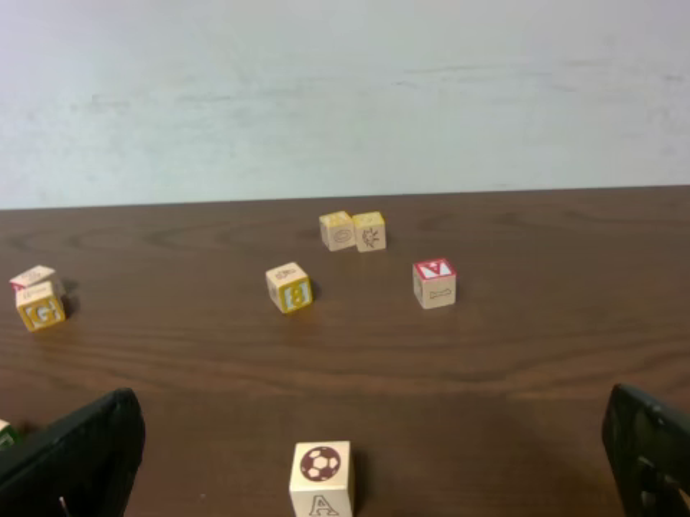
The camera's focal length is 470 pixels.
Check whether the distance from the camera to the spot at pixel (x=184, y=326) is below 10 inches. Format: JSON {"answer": false}
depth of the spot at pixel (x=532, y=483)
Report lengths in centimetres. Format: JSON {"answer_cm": 25.2}
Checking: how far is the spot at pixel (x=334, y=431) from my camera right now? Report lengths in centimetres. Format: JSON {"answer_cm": 29.8}
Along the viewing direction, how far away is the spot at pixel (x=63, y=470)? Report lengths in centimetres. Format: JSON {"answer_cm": 7.6}
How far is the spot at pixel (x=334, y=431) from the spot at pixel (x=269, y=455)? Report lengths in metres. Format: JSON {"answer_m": 0.042}
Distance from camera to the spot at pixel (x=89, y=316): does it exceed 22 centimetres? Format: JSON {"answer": true}
